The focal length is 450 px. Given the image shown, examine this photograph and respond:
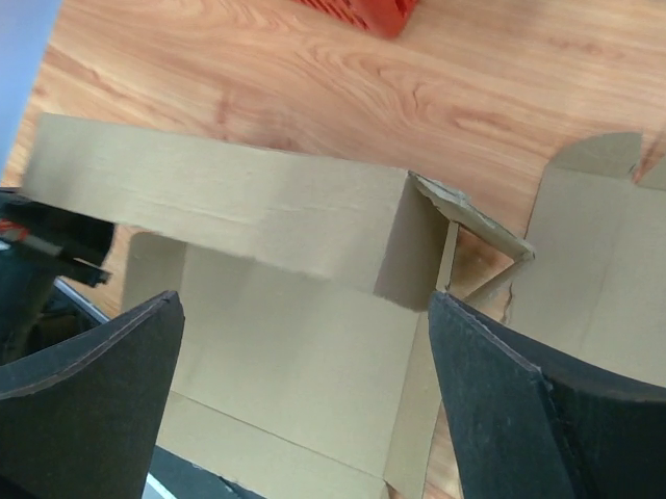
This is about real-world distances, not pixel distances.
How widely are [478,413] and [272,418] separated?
374 mm

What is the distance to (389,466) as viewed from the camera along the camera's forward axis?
404 millimetres

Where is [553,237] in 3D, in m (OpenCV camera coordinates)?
(0.173, -0.010, 0.363)

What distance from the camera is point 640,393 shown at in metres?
0.07

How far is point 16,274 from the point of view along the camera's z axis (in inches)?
10.88

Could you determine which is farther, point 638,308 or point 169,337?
point 638,308

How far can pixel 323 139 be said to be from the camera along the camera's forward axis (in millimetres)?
434

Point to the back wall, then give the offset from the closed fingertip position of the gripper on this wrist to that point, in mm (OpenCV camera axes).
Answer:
(222,208), offset (-44, -39, 89)

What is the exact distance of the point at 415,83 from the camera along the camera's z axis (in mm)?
404

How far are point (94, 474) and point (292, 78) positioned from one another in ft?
1.38

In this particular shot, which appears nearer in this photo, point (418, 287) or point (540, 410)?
point (540, 410)

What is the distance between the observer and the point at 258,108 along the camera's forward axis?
460mm

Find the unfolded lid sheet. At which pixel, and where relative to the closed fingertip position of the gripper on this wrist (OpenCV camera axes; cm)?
(638, 281), offset (24.1, 0.6, 19.4)

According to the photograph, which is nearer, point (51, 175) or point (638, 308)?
point (51, 175)

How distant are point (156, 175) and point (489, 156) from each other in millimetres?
268

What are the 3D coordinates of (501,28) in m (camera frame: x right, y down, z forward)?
(0.140, -0.185, 0.379)

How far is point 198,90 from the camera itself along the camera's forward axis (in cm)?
48.9

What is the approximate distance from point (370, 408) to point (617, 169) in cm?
28.0

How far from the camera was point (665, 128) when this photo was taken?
33.9 centimetres
